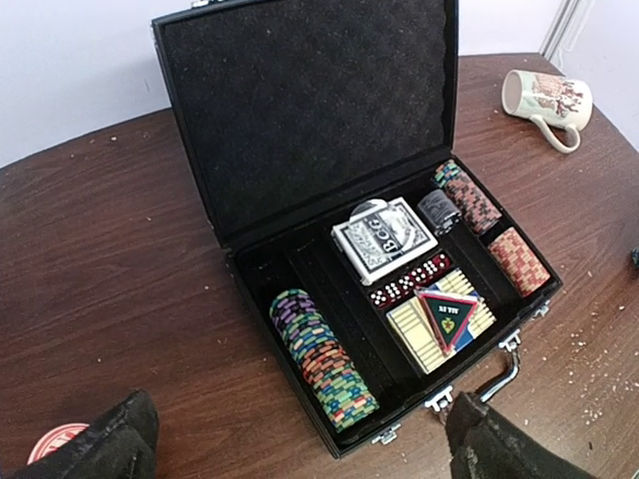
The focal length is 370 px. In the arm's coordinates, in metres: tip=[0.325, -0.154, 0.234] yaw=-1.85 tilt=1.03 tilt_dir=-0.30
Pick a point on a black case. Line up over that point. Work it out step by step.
Black case: pixel (315, 94)
Where the gripper would land: (293, 439)
Offset right in the picture ≈ 0.013 m
Offset up in the picture ≈ 0.257 m
Picture right, in the arm's axes = (cos(yaw), sin(yaw)) = (cos(-1.85), sin(-1.85)) = (-0.276, -0.961)
Picture up, in the arm's axes = (-sin(yaw), cos(yaw)) = (0.961, -0.276)
Move = offset right × picture right + offset up × picture up = 0.013 × (-0.276, -0.961) + 0.257 × (0.961, -0.276) = (0.243, -0.083) m
New position = tip + move = (0.325, -0.154) + (0.243, -0.083) = (0.568, -0.237) m
Length of the move = √(0.243² + (-0.083)²) = 0.257 m
Lined up before moving (within 0.02 m)? 0.257 ≥ 0.02, so no
